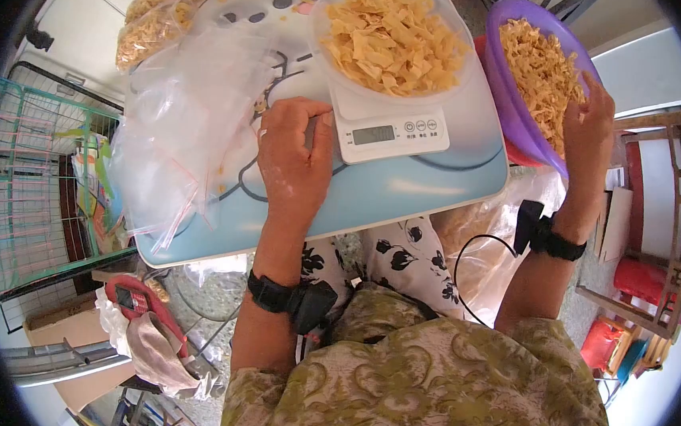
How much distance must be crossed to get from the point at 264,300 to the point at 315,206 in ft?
0.391

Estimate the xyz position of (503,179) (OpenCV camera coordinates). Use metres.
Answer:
(0.237, -0.048, 0.300)

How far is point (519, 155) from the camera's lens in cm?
37.5

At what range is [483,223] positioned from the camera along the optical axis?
0.459 metres

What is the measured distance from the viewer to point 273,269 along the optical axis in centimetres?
24.8

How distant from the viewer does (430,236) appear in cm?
37.7

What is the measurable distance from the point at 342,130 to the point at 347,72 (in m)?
0.081

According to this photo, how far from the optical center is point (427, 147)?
271 millimetres

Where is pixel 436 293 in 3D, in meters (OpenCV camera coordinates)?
(0.154, 0.131, 0.363)

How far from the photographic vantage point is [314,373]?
0.218 meters

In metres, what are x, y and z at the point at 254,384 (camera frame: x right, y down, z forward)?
(-0.102, 0.201, 0.224)

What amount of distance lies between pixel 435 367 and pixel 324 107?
0.964ft

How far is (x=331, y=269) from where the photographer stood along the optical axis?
1.229 ft

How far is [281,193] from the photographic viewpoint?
0.229 metres

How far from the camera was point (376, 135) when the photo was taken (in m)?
0.268

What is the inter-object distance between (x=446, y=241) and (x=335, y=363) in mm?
354

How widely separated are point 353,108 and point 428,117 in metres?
0.097
